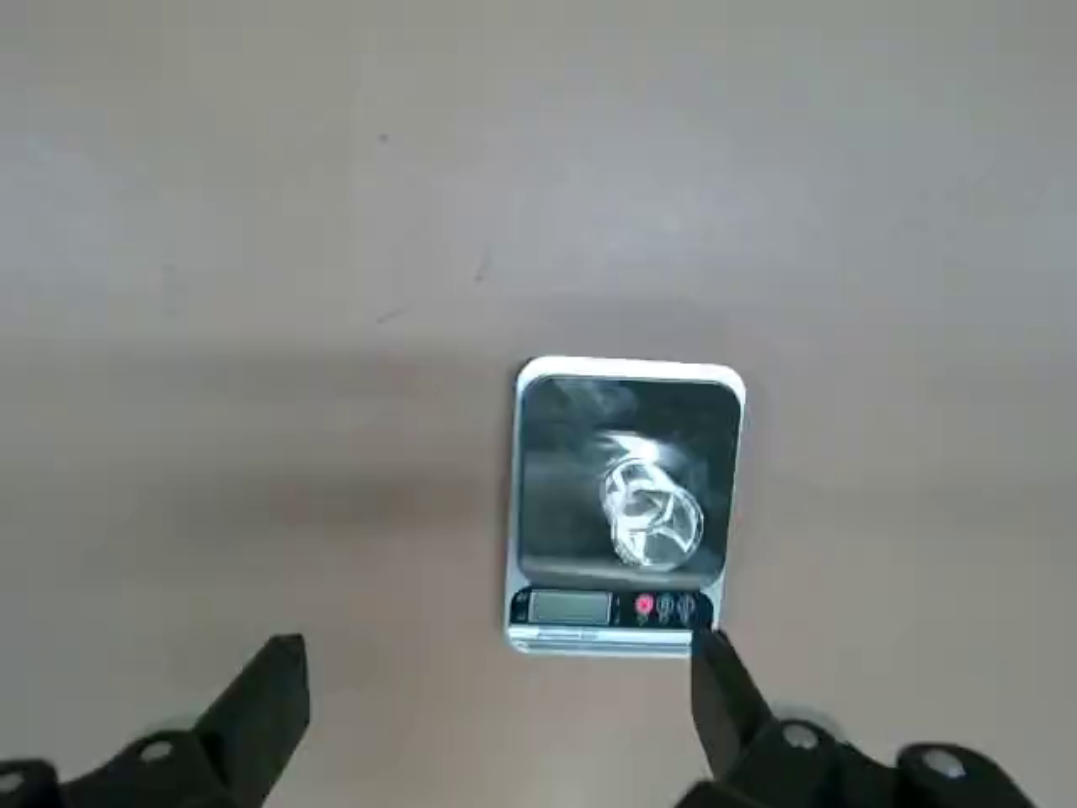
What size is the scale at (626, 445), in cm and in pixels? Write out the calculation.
True span ~ 20.0 cm
Edge pixels: (616, 653), (632, 361)
Span in pixels = sqrt((632 - 616)**2 + (653 - 361)**2) = 292 px
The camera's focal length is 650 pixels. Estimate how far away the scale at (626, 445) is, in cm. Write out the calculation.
Depth = focal length * true span / span in pixels = 650 * 20.0 / 292 = 44.5 cm
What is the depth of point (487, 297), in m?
0.414
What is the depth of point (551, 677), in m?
0.464
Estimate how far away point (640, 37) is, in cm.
38.9
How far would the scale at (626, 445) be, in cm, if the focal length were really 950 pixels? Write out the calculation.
Depth = focal length * true span / span in pixels = 950 * 20.0 / 292 = 65.1 cm
